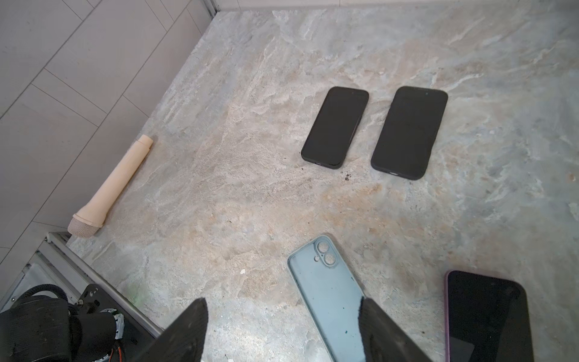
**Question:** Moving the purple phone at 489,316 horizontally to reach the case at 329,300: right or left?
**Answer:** left

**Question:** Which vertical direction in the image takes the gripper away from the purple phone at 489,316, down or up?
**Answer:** up

